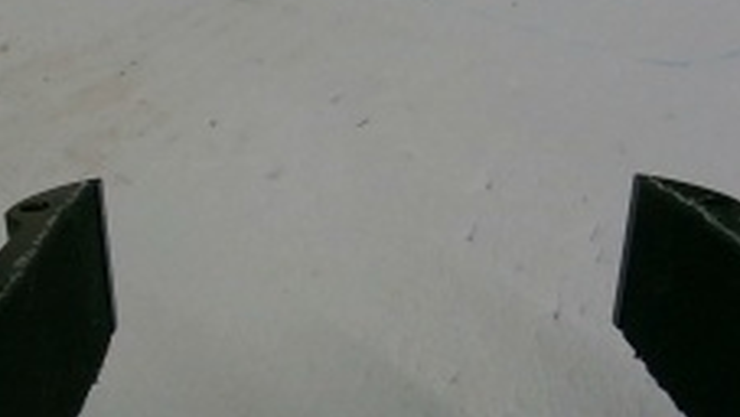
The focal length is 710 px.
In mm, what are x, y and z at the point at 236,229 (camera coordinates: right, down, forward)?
(-34, 5, 175)

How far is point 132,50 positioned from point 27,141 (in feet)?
0.181

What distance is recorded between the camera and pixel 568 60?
0.754 feet

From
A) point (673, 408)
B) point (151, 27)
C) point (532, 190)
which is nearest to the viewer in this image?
point (673, 408)

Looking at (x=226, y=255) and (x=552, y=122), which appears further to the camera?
(x=552, y=122)

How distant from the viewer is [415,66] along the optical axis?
0.228m

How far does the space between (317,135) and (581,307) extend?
3.39 inches

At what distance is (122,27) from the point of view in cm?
25.1

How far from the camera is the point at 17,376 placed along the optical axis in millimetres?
67

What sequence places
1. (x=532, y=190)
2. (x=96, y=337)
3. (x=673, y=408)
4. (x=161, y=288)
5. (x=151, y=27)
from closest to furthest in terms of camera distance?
(x=96, y=337)
(x=673, y=408)
(x=161, y=288)
(x=532, y=190)
(x=151, y=27)

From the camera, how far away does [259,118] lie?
20.9 cm

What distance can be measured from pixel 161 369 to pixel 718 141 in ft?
0.507

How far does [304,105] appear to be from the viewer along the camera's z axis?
0.214m

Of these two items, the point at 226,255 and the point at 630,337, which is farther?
the point at 226,255

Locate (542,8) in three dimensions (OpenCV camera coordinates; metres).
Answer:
(0.060, -0.071, 0.255)

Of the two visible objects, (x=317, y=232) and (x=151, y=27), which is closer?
(x=317, y=232)

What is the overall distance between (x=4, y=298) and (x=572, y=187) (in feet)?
0.488

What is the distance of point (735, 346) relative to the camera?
3.31 inches

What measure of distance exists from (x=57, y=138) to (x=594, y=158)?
0.503ft

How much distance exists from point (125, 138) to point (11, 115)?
0.140 ft

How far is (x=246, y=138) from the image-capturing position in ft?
0.665

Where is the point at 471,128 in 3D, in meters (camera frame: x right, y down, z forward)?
(0.028, -0.023, 0.205)

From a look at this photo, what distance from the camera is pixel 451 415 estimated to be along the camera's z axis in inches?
5.48
